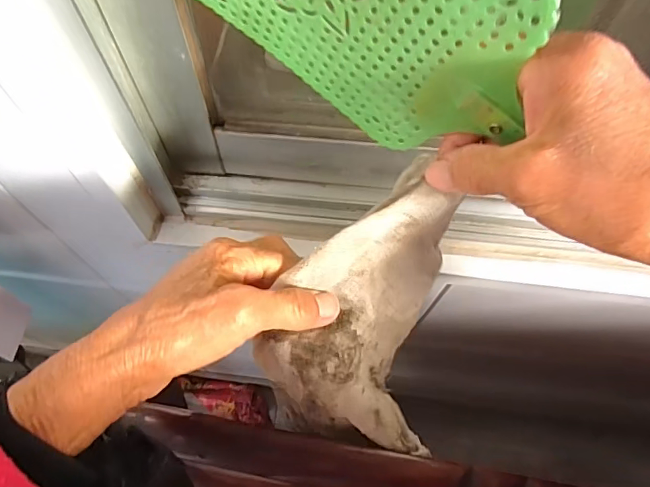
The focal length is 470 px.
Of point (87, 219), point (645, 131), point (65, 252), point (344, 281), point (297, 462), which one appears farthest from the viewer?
point (65, 252)

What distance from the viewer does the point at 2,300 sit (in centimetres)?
44.3

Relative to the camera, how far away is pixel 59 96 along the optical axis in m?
0.291

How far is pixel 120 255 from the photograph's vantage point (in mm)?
476

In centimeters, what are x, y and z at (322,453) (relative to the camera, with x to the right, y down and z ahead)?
(-0.2, 12.3, 27.5)

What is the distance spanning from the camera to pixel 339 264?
0.816 ft

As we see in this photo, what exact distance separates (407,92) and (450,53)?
3.5 cm

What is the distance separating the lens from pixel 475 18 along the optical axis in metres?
0.175

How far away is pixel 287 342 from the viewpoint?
9.72 inches

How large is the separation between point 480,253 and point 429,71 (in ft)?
0.879

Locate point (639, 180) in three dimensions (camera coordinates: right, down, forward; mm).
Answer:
(103, -21, 163)

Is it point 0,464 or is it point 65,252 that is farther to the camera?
point 65,252

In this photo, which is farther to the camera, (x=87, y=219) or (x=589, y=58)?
(x=87, y=219)

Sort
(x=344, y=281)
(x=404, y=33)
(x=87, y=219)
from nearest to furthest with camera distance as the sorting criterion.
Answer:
(x=404, y=33), (x=344, y=281), (x=87, y=219)

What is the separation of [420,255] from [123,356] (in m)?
0.159

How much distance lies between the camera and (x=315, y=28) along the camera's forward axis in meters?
0.225

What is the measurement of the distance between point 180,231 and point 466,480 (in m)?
0.325

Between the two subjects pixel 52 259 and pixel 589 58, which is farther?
pixel 52 259

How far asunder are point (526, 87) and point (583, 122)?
0.084 ft

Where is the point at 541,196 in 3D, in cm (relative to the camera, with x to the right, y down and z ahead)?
(7.9, -1.7, 17.8)

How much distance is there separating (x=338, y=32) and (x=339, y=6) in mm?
14

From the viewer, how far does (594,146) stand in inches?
6.59

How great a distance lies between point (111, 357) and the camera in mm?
192
